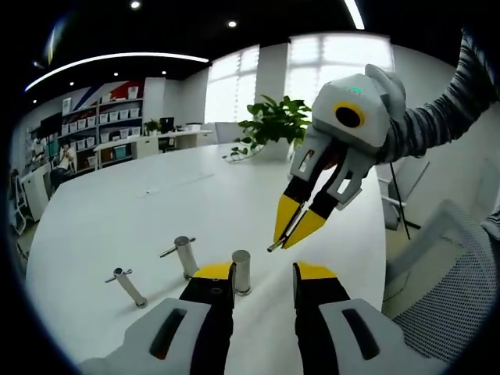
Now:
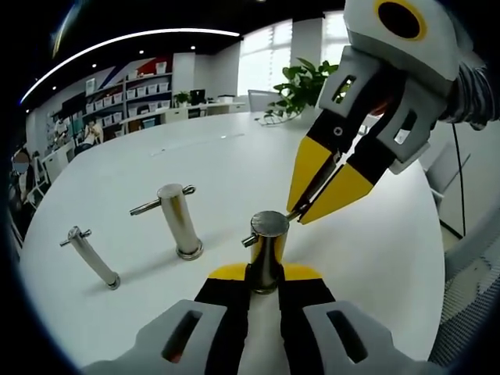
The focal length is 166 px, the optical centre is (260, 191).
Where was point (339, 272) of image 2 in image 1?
[289, 280]
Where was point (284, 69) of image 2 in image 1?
[249, 106]
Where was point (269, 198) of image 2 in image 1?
[239, 234]
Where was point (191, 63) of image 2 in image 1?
[161, 89]
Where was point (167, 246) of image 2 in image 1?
[177, 273]
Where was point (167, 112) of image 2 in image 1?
[138, 140]
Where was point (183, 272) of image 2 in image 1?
hidden
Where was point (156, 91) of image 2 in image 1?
[127, 117]
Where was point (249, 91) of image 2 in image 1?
[216, 122]
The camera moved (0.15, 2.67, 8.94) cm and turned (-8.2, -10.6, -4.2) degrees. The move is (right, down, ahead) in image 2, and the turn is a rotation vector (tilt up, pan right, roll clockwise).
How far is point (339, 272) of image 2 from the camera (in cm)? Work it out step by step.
Same point in image 1: (289, 280)
Lens distortion: too large to triangulate
Depth by eye ~ 12.2 cm
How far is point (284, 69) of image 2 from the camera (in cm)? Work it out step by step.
Same point in image 1: (249, 106)
Lens distortion: too large to triangulate
Depth by eye ~ 65.2 cm
